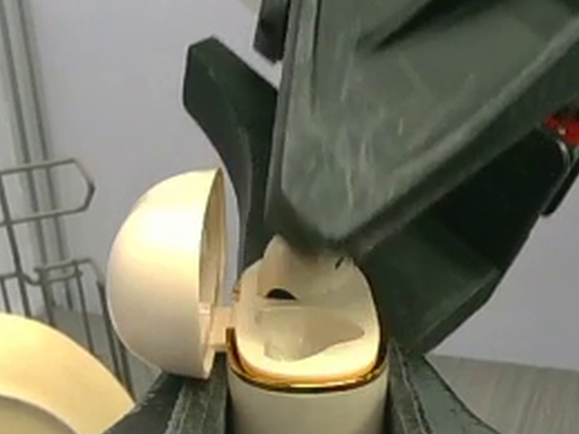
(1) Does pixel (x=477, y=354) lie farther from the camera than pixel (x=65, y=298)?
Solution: Nope.
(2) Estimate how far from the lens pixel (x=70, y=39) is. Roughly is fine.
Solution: 95 centimetres.
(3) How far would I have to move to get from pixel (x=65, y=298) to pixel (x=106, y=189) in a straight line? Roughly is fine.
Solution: 15 centimetres.
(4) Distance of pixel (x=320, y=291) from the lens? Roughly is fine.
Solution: 13 centimetres.
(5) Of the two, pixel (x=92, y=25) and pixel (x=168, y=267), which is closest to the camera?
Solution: Pixel (x=168, y=267).
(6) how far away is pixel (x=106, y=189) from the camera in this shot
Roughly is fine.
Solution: 99 centimetres.
